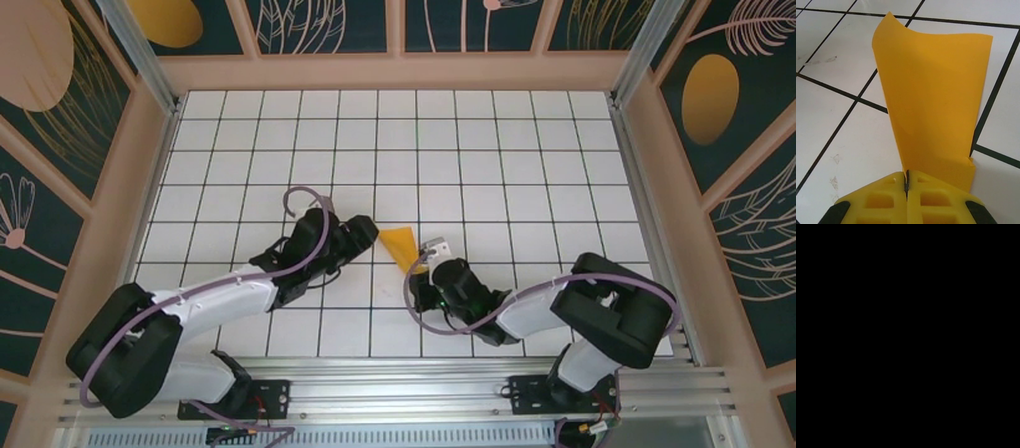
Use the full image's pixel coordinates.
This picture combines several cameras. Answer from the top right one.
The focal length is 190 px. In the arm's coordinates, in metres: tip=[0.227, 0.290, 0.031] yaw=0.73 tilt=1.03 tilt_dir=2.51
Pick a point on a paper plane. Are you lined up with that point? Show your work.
Paper plane: at (936, 93)
Where the gripper would land if lowered straight down: (919, 188)
Error right in the image ≈ 0.017 m
Error up in the image ≈ 0.063 m
Image right, in the arm's axes = (cos(yaw), sin(yaw)) = (cos(0.73), sin(0.73)) = (0.745, 0.667)
Image up, in the arm's axes = (-sin(yaw), cos(yaw)) = (-0.667, 0.745)
Move = error right × image right + error up × image up = 0.017 × (0.745, 0.667) + 0.063 × (-0.667, 0.745) = (-0.029, 0.058) m
New position = tip + move = (0.227, 0.290) + (-0.029, 0.058) = (0.198, 0.348) m
Length of the move = √((-0.029)² + 0.058²) = 0.065 m
Lined up (within 0.02 m)? 0.065 ≥ 0.02, so no
